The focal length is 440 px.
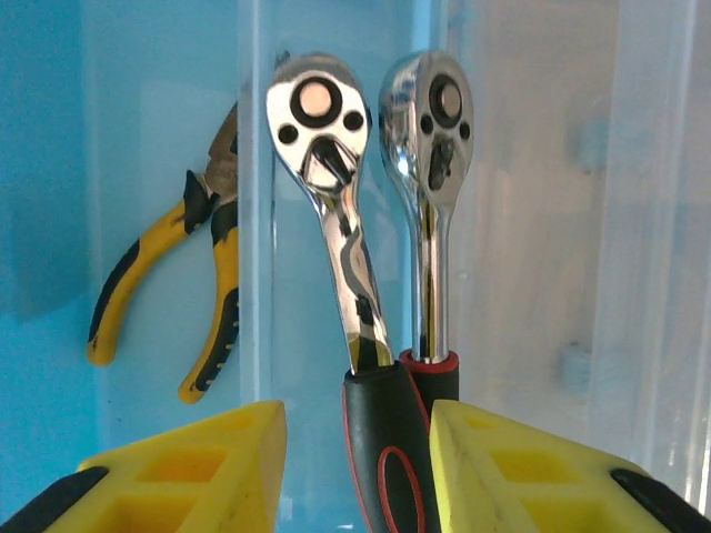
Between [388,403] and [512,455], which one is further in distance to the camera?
[388,403]

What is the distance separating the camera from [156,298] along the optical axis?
0.20m

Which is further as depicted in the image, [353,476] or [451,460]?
[353,476]

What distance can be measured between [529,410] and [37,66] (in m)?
0.26

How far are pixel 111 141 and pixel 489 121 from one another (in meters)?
0.17

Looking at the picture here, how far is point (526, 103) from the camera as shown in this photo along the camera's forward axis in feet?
0.68

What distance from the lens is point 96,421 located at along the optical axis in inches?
8.00

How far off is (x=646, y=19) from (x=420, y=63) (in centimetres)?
16.7

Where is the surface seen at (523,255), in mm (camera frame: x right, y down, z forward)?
(84, -5, 214)

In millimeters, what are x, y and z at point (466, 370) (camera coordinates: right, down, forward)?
(56, 52, 219)

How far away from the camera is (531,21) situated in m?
0.20

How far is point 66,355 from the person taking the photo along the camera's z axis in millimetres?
181

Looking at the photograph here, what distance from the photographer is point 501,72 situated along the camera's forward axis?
204mm

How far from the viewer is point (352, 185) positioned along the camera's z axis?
11.5 centimetres

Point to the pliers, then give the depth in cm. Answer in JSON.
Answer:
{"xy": [223, 279], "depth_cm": 19.3}

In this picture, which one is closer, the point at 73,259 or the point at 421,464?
the point at 421,464

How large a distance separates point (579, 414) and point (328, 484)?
13.4cm

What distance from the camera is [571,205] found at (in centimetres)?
21.3
